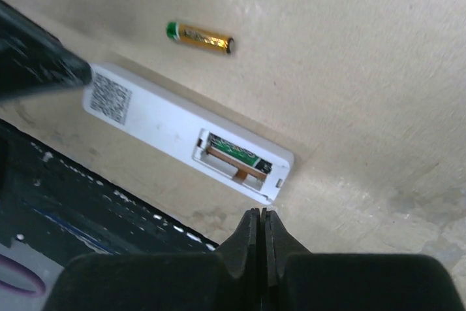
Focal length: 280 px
the QR label real width - 3 cm
